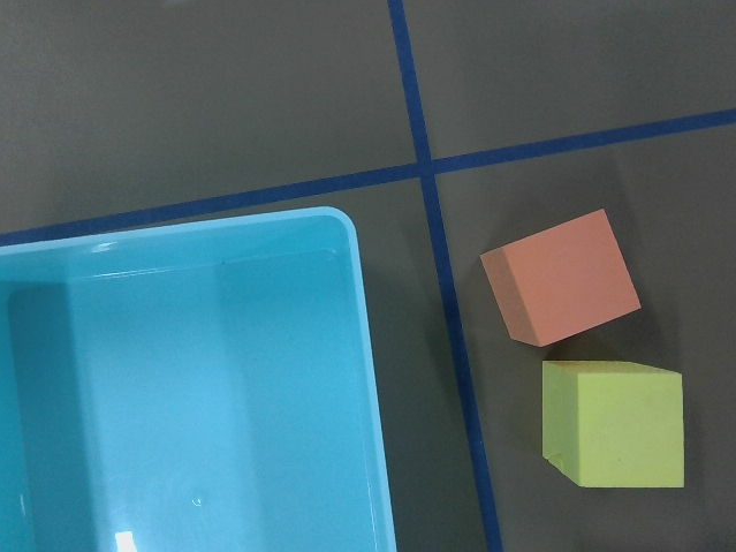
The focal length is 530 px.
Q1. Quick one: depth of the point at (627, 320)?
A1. 0.364 metres

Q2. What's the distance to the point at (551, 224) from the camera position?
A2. 0.365 metres

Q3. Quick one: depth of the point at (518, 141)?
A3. 0.366 metres

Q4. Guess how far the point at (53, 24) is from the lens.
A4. 0.361 metres

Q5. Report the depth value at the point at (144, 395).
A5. 0.354 metres

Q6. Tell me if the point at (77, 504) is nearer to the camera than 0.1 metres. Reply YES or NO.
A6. NO

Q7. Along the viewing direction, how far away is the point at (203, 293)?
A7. 0.356 metres

